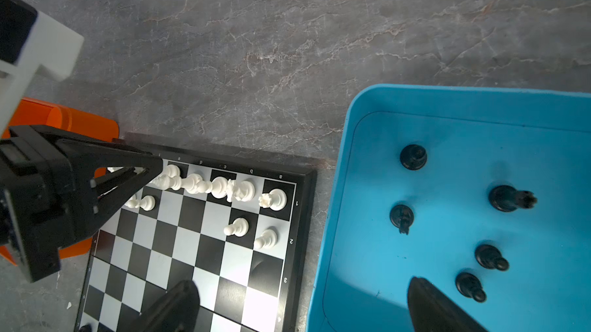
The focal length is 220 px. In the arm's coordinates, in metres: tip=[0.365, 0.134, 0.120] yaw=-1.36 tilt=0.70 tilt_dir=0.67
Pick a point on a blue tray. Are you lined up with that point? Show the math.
Blue tray: at (539, 141)
Where the gripper would land if lowered vertically: (329, 255)
Gap right in the image: about 0.143 m
Gap up in the image: about 0.074 m
Image right, in the arm's axes = (cos(yaw), sin(yaw)) = (cos(-1.36), sin(-1.36)) = (0.209, -0.978)
Image up, in the arm's axes = (-sin(yaw), cos(yaw)) = (0.978, 0.209)
Move = gap right * image right + gap up * image up = 0.143 * (0.209, -0.978) + 0.074 * (0.978, 0.209) = (0.102, -0.124) m
Target = tip + move = (0.365, 0.134) + (0.102, -0.124) = (0.467, 0.010) m
Distance to move = sqrt(0.102^2 + (-0.124)^2) = 0.161 m
Lined up (within 0.02 m)? 0.161 >= 0.02, so no
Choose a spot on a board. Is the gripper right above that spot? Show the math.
Board: at (166, 245)
Where the gripper would land if lowered vertically: (329, 255)
Gap right in the image: about -0.187 m
Gap up in the image: about -0.010 m (as if seen from straight overhead; perspective puts the point's pixel above the landing spot)
Image right, in the arm's axes = (cos(yaw), sin(yaw)) = (cos(-1.36), sin(-1.36)) = (0.209, -0.978)
Image up, in the arm's axes = (-sin(yaw), cos(yaw)) = (0.978, 0.209)
Move = gap right * image right + gap up * image up = -0.187 * (0.209, -0.978) + (-0.010) * (0.978, 0.209) = (-0.049, 0.181) m
Target = tip + move = (0.365, 0.134) + (-0.049, 0.181) = (0.316, 0.315) m
Distance to move = sqrt((-0.049)^2 + 0.181^2) = 0.188 m
Lined up (within 0.02 m)? 0.188 >= 0.02, so no
